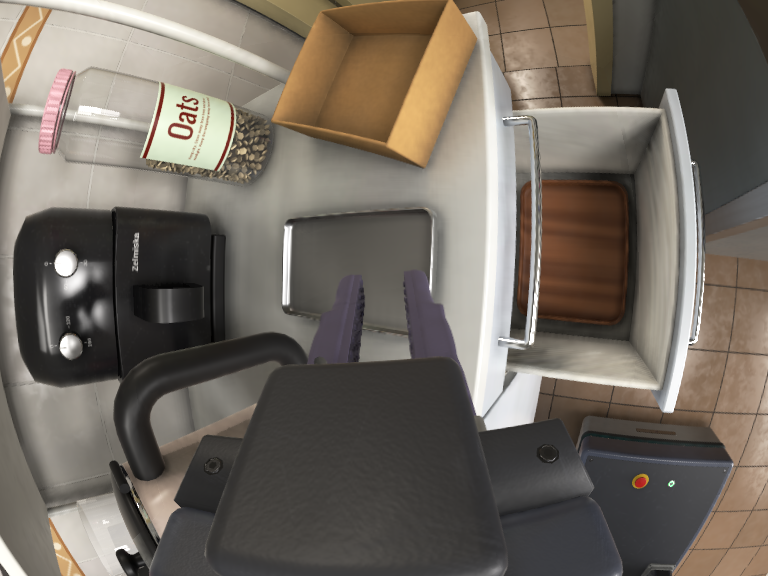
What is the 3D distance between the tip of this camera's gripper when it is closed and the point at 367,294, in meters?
0.11

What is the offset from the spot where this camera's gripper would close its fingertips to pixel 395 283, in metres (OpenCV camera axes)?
(0.009, -0.003, 0.095)

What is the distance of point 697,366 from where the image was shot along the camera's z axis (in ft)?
2.12

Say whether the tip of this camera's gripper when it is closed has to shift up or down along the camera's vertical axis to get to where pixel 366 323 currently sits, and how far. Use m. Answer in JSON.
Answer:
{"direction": "down", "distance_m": 0.031}

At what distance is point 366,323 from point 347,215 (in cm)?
9.7

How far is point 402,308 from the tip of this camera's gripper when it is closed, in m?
0.10

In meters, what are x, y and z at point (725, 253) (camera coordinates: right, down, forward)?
(0.892, -0.090, 0.508)

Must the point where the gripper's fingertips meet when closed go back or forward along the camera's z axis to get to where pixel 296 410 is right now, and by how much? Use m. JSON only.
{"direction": "back", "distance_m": 0.127}

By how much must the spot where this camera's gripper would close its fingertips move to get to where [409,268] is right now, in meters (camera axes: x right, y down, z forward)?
(0.020, -0.015, 0.087)

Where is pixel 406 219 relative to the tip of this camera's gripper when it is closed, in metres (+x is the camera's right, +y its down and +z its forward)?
(0.018, -0.054, 0.087)

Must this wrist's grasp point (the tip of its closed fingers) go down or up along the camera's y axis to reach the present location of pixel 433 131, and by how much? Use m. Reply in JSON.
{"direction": "up", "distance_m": 0.120}

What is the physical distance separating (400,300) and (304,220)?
0.444 ft

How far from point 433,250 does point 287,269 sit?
0.556 ft

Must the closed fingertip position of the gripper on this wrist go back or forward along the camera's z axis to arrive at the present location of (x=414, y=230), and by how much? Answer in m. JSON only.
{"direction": "forward", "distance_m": 0.083}

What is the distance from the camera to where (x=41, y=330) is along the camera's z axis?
0.21 meters

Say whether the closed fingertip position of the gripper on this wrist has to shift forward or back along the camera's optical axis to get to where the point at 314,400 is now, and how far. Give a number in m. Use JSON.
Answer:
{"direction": "back", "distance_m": 0.126}

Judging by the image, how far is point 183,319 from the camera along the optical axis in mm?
305

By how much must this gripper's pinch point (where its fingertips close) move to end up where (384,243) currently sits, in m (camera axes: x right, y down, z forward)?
(0.000, -0.036, 0.099)

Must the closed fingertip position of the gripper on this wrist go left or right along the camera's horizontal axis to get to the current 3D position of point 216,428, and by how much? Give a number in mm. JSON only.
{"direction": "left", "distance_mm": 123}

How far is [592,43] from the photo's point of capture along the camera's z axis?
0.59m
